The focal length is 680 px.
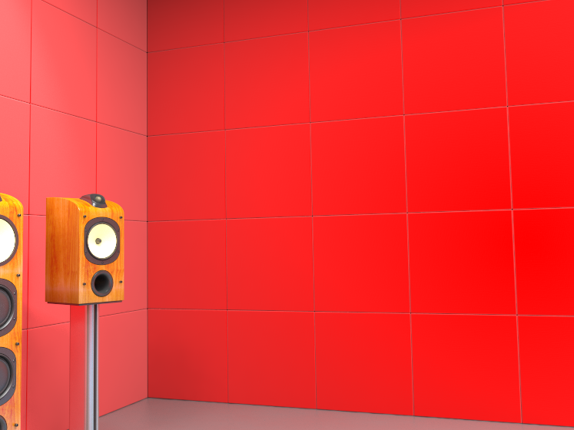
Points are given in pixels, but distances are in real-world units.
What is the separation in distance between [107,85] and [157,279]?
112cm

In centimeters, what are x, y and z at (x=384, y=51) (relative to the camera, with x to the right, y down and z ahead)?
(50, -85, 351)

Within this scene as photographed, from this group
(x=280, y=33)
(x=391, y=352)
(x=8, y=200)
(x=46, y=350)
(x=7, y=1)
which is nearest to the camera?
(x=8, y=200)

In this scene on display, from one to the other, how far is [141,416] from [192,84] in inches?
71.7

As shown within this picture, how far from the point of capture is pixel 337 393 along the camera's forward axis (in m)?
3.52

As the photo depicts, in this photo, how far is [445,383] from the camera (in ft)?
11.0

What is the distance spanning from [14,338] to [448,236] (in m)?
2.07

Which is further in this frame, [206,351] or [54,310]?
[206,351]

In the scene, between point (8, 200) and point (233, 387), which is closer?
point (8, 200)

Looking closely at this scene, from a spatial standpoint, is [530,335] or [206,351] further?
[206,351]

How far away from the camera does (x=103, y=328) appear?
3503 millimetres

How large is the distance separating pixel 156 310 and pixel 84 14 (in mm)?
1658

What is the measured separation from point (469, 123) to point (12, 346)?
7.57ft

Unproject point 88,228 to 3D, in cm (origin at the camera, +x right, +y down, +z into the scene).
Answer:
(-74, 5, 254)

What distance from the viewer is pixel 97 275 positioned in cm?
255

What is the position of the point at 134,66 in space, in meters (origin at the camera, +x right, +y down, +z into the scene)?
(-0.87, -0.85, 3.84)

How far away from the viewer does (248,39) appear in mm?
3771

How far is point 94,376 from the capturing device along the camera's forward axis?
2601 mm

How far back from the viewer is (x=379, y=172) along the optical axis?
349 cm

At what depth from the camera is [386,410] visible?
135 inches

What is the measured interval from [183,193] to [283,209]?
0.61 m

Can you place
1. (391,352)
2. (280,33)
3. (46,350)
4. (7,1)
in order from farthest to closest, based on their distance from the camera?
(280,33)
(391,352)
(46,350)
(7,1)

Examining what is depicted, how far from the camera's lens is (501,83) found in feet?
10.9
